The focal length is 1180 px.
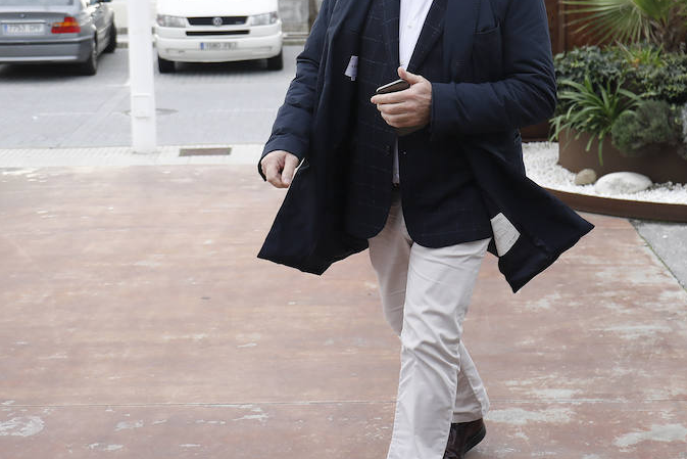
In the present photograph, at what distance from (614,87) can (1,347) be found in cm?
455

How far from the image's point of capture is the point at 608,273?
6021 mm

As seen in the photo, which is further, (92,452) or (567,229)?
(92,452)

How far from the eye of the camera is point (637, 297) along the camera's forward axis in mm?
5598

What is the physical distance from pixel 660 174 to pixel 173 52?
1009 cm

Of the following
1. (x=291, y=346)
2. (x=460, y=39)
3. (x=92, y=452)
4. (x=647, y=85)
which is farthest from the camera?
(x=647, y=85)

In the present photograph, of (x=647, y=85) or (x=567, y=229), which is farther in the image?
(x=647, y=85)

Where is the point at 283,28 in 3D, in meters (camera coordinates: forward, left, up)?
(21.89, 1.11, 3.73)

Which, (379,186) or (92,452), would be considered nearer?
(379,186)

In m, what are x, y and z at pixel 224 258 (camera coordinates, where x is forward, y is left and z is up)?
(6.59, 0.65, -0.15)

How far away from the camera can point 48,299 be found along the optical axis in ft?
19.3

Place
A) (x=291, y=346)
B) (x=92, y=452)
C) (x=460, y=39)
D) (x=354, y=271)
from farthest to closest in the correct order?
1. (x=354, y=271)
2. (x=291, y=346)
3. (x=92, y=452)
4. (x=460, y=39)

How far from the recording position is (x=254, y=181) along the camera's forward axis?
870cm

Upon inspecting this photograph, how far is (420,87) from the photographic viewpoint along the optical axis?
120 inches

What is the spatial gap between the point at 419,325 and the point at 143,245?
394cm

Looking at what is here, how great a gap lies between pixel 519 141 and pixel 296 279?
283 cm

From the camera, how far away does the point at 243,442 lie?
4.09m

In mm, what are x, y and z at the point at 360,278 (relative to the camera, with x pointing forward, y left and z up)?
(6047, -92, -248)

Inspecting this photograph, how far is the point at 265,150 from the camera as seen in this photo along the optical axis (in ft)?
11.3

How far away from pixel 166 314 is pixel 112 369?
2.49 feet

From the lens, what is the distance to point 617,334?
16.7 feet

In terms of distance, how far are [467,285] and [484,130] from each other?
1.45ft

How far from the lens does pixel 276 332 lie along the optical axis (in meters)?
5.27
